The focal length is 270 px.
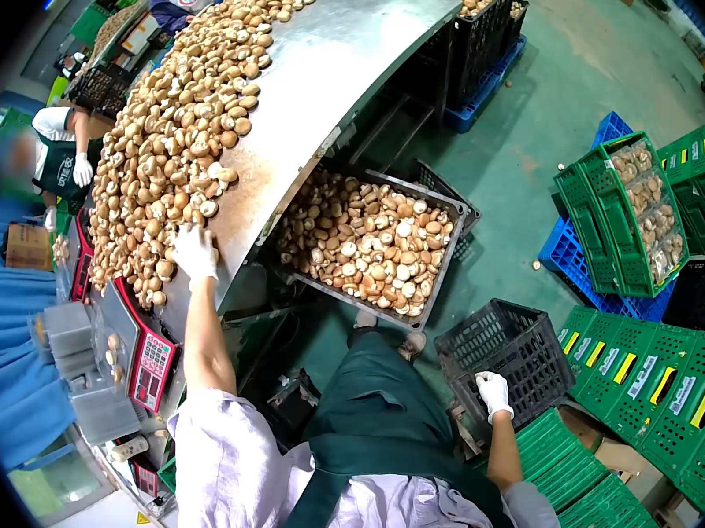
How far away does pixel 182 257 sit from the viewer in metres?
0.483

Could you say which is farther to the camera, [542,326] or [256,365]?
[256,365]

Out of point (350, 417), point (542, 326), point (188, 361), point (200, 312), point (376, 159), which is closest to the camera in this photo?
point (188, 361)

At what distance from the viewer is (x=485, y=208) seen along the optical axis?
115.9 centimetres

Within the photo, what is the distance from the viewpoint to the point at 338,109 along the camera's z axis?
0.511 m

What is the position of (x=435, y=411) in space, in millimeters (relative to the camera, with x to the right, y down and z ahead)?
(193, 348, 551)

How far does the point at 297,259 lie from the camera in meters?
0.835

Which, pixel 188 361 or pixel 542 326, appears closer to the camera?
pixel 188 361

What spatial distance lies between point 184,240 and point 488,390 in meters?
0.727

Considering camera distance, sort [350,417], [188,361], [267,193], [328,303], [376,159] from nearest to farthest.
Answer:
[188,361], [350,417], [267,193], [376,159], [328,303]

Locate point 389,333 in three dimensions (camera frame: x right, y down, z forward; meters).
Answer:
(0.172, 0.327, 1.236)

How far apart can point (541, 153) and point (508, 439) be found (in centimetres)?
133.4

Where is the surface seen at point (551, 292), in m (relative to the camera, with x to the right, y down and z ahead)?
(0.983, 0.137, 1.070)

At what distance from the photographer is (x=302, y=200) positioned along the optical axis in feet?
2.848

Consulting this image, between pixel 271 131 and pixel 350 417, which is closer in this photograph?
pixel 350 417

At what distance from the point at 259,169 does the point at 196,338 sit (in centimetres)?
37.7

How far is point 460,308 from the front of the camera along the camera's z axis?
1183mm

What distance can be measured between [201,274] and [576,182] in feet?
4.230

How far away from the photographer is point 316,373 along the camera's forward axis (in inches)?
52.20

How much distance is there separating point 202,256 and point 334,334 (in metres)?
0.948

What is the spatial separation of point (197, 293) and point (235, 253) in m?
0.138

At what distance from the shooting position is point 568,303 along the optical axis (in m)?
1.021

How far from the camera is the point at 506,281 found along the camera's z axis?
1164 millimetres
